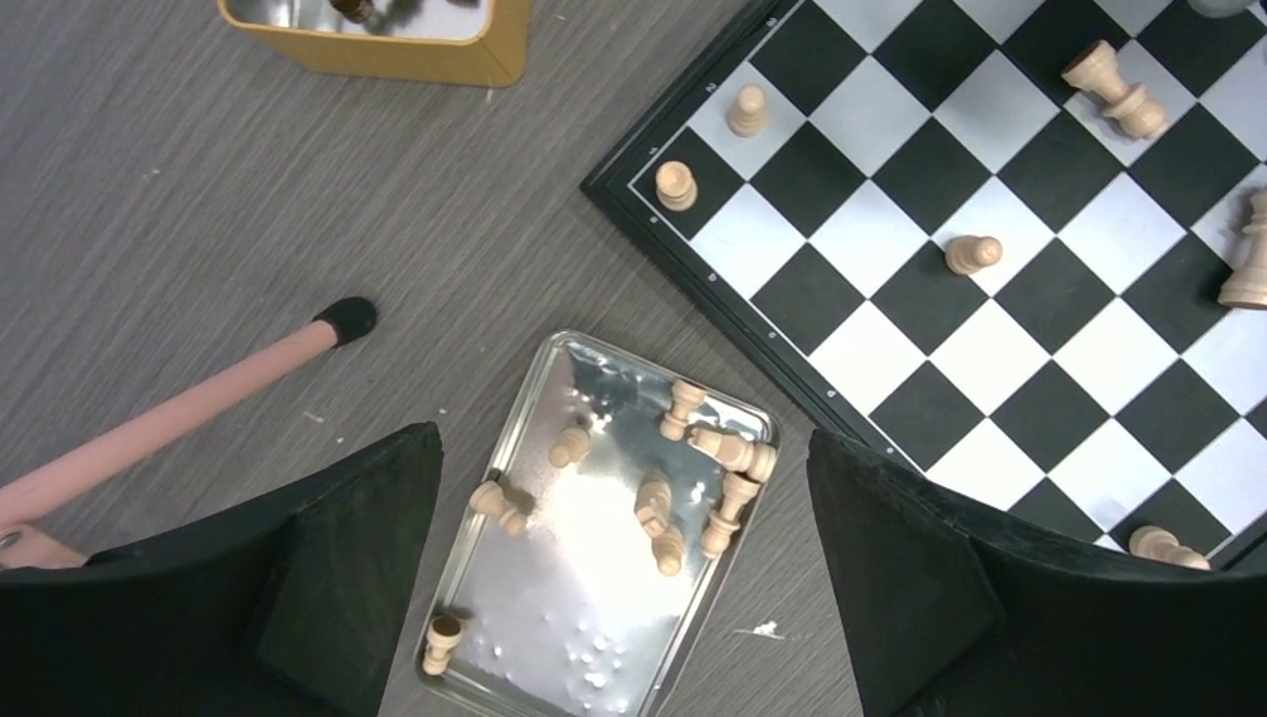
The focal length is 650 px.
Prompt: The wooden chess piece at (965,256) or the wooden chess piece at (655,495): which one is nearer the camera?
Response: The wooden chess piece at (965,256)

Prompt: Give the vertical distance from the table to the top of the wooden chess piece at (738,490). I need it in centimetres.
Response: 1.7 cm

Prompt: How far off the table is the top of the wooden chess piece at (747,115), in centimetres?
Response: 4.8 cm

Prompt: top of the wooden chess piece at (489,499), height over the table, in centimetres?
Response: 2.0 cm

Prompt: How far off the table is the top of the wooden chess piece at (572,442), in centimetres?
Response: 2.8 cm

